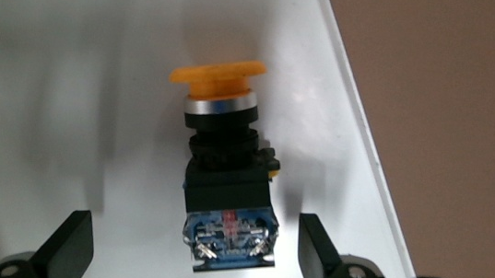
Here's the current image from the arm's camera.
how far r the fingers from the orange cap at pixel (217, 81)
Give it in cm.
My estimate: 7.1 centimeters.
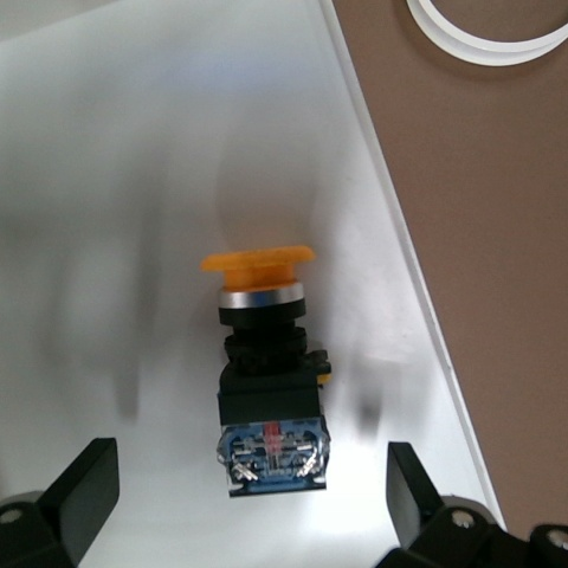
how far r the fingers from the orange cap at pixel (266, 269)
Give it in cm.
My estimate: 6.7 centimeters.
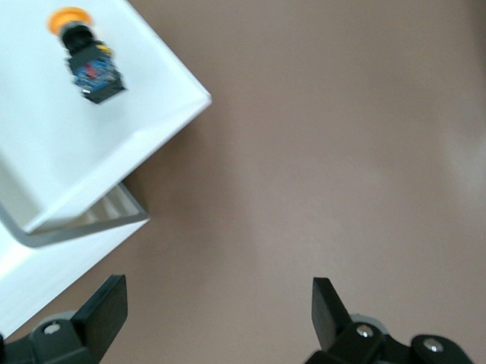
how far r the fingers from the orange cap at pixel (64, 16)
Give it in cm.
My estimate: 27.5 centimeters.
